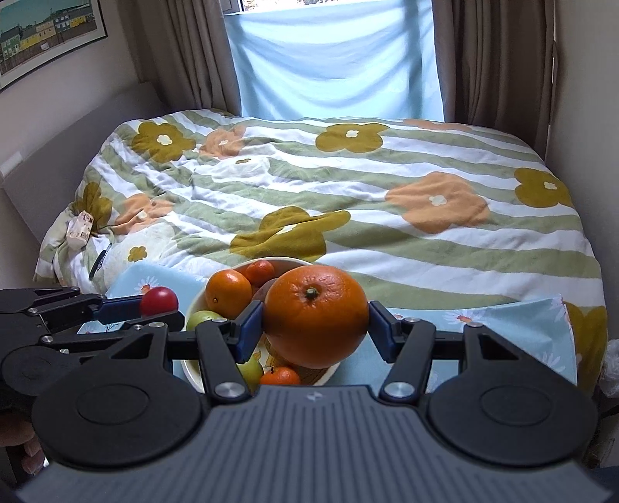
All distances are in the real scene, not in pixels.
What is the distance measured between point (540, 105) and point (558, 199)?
2.079ft

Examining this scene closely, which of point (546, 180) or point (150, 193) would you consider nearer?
point (546, 180)

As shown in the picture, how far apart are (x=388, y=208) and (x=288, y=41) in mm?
1146

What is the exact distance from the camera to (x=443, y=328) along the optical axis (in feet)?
0.971

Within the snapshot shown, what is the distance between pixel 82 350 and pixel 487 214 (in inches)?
31.94

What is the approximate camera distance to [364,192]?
811 millimetres

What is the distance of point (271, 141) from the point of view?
3.668 feet

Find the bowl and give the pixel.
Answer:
[199,304]

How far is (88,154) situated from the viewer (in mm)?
1057

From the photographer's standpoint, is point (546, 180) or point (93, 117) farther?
point (93, 117)

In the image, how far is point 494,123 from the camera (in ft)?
3.578

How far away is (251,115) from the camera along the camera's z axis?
1.645 metres

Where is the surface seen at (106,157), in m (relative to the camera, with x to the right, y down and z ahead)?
(-0.935, -0.368, 1.020)

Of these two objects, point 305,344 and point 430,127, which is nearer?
point 305,344

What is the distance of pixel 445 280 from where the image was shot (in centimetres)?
55.1

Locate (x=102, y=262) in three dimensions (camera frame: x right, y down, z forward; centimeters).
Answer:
(-70.8, 7.9, 77.9)

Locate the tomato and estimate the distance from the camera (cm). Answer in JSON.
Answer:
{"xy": [158, 301], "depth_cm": 19.2}

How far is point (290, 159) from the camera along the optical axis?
101.3 centimetres

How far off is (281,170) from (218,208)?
0.827 feet
